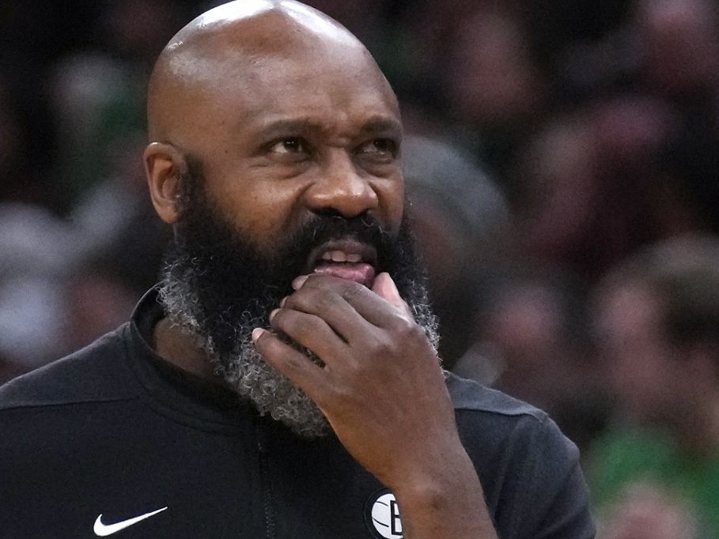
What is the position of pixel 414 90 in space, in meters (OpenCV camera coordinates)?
(0.24, -0.78, 15.65)

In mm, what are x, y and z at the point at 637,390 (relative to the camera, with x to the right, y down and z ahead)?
(769, 336, 9904)

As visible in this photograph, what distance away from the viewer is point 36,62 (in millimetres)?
17802

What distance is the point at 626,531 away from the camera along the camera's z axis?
9.00 m

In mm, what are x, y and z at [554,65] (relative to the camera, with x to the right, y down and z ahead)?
(847, -890, 15553)

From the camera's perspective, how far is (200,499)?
526cm

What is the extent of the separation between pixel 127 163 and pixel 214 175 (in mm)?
9983

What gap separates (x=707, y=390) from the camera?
31.2 feet

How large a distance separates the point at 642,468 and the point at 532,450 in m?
4.48

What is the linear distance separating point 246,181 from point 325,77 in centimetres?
20

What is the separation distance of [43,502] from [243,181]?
562mm

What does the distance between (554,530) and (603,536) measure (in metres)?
4.09

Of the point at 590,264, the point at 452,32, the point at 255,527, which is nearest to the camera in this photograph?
the point at 255,527

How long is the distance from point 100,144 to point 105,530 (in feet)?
38.3

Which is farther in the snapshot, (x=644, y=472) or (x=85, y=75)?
(x=85, y=75)

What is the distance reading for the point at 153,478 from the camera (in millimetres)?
5303

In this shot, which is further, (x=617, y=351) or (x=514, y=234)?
(x=514, y=234)

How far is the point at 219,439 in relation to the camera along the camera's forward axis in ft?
17.6

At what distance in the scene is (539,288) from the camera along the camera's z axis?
1249cm

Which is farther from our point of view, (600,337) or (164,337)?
(600,337)

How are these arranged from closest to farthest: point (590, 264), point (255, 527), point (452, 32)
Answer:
point (255, 527) < point (590, 264) < point (452, 32)

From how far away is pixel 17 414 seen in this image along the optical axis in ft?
17.7

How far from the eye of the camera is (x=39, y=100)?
1662cm
